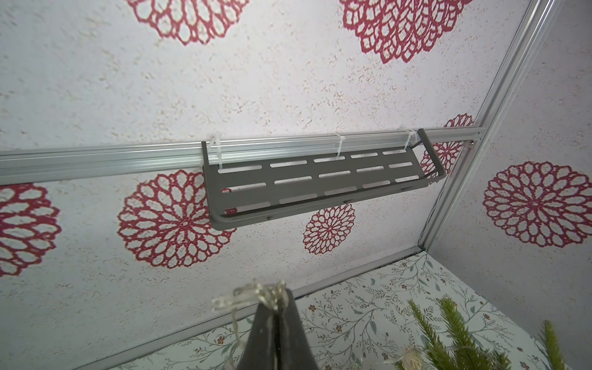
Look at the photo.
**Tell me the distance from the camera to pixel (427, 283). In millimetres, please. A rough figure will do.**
624

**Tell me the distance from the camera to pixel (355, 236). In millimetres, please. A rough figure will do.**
620

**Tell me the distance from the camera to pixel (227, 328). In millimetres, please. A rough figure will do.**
499

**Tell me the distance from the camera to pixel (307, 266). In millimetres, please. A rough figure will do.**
593

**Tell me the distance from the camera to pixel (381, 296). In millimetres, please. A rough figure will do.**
586

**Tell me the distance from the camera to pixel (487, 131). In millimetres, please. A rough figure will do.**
588

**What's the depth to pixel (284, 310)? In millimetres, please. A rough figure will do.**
76

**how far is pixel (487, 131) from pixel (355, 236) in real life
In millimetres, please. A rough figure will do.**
466

